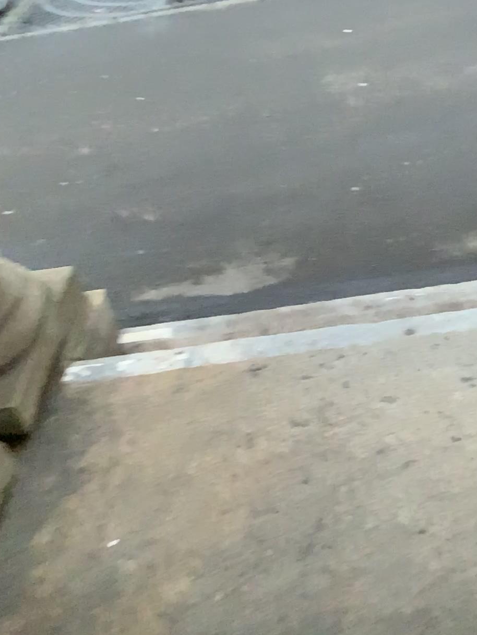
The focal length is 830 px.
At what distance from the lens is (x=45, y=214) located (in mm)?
3325

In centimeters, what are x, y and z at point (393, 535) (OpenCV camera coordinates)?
(29, 40, 151)

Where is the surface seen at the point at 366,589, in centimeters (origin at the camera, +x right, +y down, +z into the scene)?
(22, 47, 143)

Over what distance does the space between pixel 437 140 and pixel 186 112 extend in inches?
50.7

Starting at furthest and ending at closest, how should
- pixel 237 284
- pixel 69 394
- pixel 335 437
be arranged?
pixel 237 284 → pixel 69 394 → pixel 335 437

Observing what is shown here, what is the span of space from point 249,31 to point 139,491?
367cm

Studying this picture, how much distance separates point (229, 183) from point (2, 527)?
1.85 metres

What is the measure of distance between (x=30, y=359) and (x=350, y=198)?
4.52ft

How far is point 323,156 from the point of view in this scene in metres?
3.30

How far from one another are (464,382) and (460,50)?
264 centimetres

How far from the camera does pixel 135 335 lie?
2.48 meters

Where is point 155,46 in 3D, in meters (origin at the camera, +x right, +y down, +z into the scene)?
(-0.49, -1.60, 4.90)

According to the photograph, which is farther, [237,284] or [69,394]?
[237,284]

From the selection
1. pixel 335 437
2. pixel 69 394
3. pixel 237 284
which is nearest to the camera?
pixel 335 437

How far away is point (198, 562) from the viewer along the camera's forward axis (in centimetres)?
157

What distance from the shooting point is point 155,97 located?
4186 millimetres

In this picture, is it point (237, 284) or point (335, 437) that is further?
point (237, 284)

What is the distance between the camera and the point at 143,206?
127 inches

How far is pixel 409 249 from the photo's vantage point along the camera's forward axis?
261cm

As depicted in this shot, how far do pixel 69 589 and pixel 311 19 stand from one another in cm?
395

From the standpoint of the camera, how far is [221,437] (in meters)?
1.83

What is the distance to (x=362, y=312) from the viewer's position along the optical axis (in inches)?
88.7
